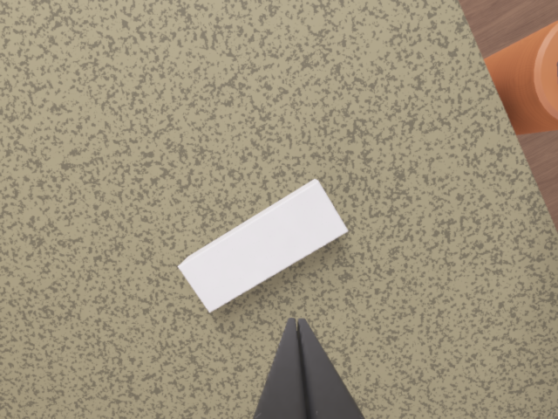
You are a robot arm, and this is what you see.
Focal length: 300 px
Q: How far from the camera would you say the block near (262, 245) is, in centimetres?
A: ~24.9 centimetres.
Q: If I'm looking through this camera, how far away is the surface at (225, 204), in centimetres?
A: ~27.5 centimetres.
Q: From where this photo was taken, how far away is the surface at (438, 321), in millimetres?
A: ~289 millimetres.
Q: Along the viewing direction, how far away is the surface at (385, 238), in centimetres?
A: ~27.7 centimetres.
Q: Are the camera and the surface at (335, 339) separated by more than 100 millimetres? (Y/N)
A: Y.
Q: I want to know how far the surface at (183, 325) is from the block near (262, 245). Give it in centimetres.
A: ~12.3 centimetres.
